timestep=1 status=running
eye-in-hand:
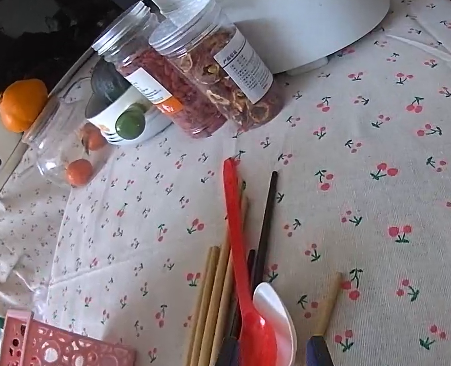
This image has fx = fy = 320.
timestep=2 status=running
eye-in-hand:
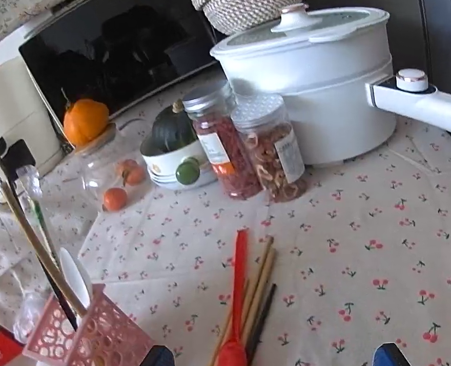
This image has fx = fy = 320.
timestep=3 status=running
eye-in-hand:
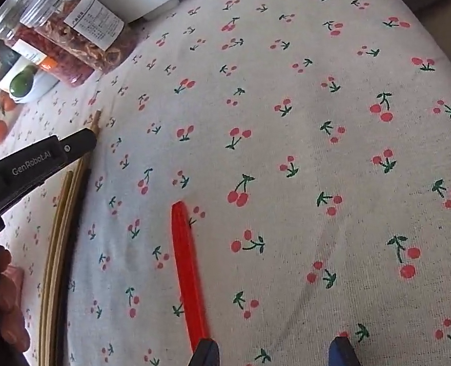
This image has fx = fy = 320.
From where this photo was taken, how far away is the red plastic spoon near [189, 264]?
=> 0.161 m
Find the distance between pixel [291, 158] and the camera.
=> 0.157 m
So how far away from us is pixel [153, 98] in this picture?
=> 0.239 m
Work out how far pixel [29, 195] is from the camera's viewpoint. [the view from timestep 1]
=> 0.586 m
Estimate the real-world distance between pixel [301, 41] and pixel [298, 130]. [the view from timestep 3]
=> 0.074 m
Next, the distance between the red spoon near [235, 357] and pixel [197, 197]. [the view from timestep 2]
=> 0.264 m
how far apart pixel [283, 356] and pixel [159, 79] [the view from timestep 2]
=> 0.545 m
